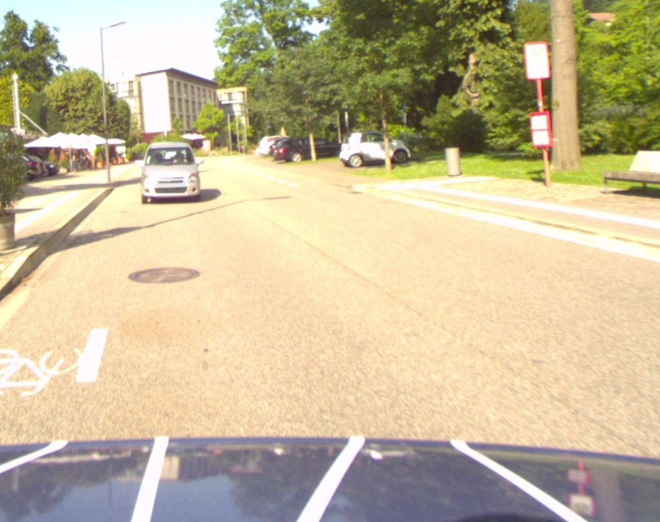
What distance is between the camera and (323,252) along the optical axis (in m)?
9.09

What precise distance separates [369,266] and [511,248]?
239 cm

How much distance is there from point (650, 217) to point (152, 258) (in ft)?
24.7

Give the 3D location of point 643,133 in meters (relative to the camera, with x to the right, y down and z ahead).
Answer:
(9.19, -4.16, 20.88)

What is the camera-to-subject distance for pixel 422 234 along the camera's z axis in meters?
10.7

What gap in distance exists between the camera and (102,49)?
23.3 meters

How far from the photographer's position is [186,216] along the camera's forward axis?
43.2 ft

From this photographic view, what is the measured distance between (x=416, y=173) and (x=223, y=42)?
1739 inches

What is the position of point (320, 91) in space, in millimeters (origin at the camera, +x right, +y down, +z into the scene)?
(-544, -8950, 31017)

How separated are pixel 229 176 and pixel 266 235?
1667 cm

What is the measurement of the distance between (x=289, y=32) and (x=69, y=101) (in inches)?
928

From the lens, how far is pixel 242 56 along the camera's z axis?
191 ft

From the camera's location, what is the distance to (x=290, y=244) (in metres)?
9.74

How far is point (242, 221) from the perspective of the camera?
1230cm

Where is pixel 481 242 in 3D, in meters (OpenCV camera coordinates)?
(2.14, -0.35, 9.98)

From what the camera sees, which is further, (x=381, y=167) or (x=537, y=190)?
(x=381, y=167)

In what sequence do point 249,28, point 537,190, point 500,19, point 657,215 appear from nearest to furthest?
point 657,215
point 537,190
point 500,19
point 249,28

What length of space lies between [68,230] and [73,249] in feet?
5.14

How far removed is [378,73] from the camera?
23537 millimetres

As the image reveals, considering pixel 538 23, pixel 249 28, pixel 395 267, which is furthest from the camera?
pixel 249 28

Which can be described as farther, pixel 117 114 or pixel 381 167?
pixel 117 114

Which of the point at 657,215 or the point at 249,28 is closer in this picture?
the point at 657,215

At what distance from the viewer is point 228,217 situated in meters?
12.9
